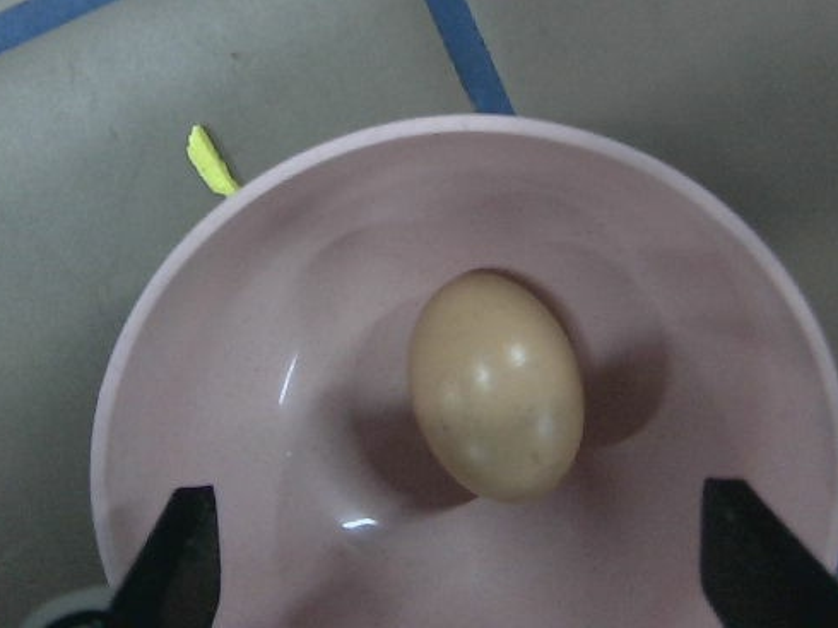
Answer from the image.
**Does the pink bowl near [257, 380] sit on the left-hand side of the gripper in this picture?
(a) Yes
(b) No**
a

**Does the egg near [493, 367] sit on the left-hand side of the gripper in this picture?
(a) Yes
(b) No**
b

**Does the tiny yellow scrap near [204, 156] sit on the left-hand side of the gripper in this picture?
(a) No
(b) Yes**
b

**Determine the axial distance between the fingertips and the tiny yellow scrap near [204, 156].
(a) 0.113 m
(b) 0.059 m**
b

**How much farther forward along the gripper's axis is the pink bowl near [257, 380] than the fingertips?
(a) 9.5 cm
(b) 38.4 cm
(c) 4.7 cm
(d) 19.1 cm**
c

